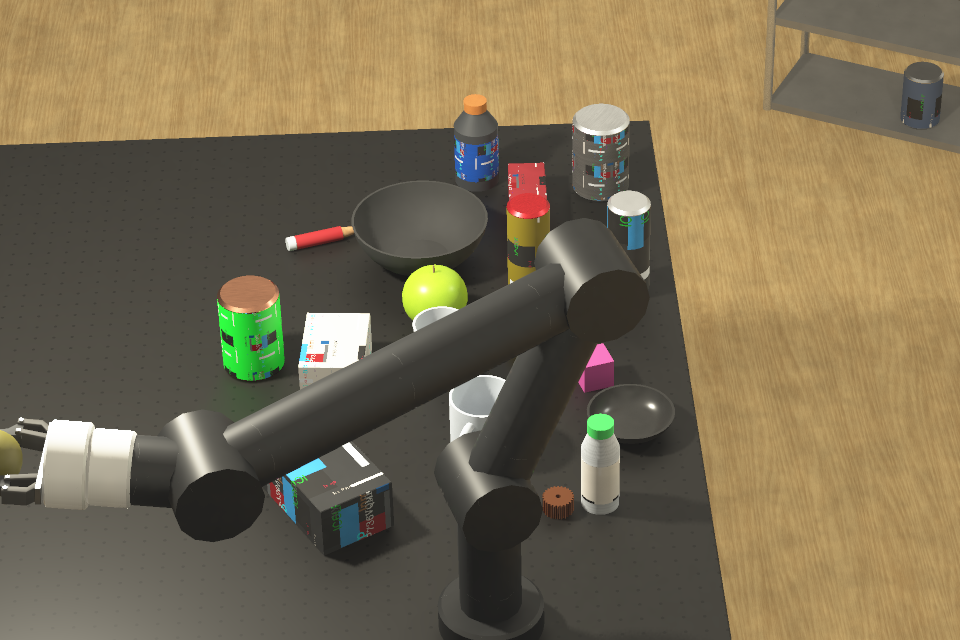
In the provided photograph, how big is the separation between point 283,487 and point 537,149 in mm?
798

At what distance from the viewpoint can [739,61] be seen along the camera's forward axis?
211.89 inches

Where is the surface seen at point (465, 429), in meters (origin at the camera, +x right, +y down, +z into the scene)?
(-0.016, 0.124, 3.080)

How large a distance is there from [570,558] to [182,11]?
2.82 m

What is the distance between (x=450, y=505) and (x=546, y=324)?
254mm

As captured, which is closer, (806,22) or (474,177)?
(474,177)

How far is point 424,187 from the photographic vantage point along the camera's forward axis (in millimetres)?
3501

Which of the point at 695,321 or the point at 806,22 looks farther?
the point at 806,22

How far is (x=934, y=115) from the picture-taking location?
5.13 meters

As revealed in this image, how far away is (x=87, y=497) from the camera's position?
8.384ft

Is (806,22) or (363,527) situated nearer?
(363,527)

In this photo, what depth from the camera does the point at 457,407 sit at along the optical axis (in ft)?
10.33

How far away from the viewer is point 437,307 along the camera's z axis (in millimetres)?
3243

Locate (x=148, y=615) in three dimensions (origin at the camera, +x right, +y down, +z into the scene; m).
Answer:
(-0.360, 0.320, 2.947)

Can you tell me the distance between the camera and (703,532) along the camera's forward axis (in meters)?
3.04

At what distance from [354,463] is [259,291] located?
29.7cm

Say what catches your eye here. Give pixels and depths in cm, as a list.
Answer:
- can [251,328]: 321.9 cm
- marker [318,237]: 348.4 cm

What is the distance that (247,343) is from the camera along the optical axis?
323.2 cm
